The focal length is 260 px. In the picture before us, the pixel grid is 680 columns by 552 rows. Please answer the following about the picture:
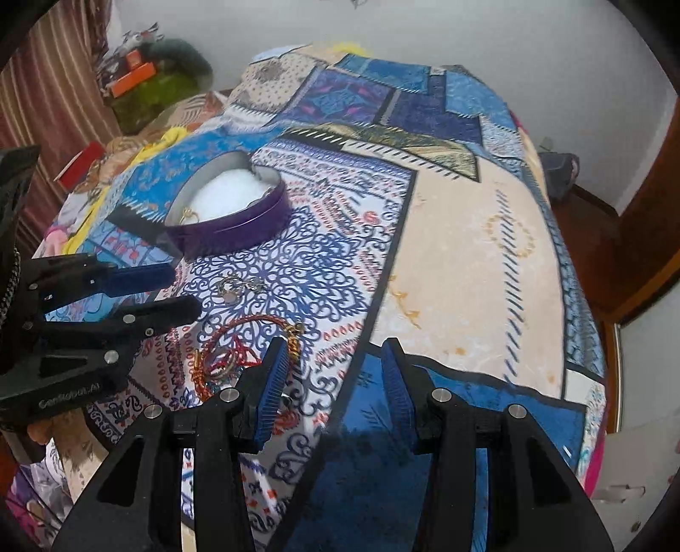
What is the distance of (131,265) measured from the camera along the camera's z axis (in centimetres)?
18.2

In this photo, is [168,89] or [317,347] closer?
[317,347]

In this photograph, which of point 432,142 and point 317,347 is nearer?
point 317,347

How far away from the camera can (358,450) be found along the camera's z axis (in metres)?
0.103

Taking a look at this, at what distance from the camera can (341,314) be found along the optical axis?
6.16 inches

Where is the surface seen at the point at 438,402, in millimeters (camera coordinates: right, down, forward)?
(34, 38, 72)

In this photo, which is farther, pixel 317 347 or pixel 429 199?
pixel 429 199

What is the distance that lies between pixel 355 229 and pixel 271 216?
65 millimetres

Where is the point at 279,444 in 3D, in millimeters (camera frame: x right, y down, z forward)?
(-25, 78, 106)

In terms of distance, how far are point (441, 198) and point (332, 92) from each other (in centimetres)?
42.1

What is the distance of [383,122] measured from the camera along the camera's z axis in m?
0.398

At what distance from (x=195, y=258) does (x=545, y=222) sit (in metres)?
0.361

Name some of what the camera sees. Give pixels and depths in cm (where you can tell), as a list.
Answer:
- striped curtain [55,98]
- green cloth [157,89]: 96.5 cm

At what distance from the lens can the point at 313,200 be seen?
0.720ft

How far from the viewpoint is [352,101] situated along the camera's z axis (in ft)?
1.433

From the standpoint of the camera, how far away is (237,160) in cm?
21.4

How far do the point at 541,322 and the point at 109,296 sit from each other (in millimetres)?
303

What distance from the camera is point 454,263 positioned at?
0.606 feet
